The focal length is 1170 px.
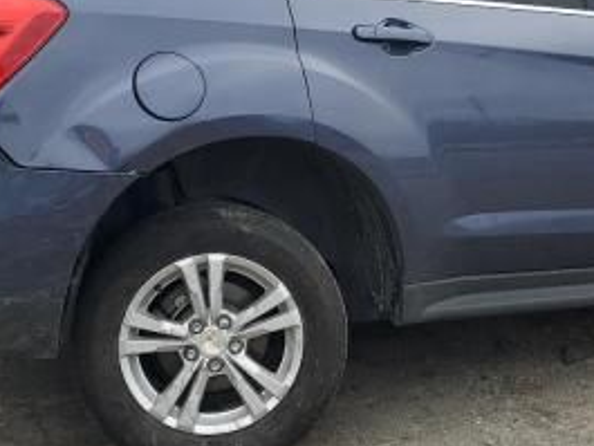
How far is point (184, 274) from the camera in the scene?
3253mm

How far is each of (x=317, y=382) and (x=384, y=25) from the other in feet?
3.43

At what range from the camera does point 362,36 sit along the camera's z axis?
3338 mm

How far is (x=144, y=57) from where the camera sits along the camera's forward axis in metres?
3.14

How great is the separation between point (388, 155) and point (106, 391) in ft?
3.35

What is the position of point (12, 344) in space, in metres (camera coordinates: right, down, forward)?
(-0.75, 0.32, 3.22)

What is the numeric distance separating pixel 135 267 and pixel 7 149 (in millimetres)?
457

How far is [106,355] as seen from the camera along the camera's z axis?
10.7ft

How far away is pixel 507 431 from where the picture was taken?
3669 mm

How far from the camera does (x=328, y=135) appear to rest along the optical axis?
10.8 feet

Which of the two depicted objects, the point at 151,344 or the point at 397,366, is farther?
the point at 397,366

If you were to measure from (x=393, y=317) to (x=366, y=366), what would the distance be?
72 centimetres

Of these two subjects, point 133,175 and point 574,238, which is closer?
point 133,175

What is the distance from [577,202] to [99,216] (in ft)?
4.91

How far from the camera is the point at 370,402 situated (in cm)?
395

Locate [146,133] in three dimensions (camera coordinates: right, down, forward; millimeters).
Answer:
(-390, -235, 3124)

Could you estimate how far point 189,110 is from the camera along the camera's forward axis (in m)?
3.15

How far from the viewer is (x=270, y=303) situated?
332 cm

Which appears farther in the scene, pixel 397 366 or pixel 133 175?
pixel 397 366

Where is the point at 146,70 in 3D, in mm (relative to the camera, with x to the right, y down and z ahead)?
(-392, -401, 3135)

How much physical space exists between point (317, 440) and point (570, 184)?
1128mm
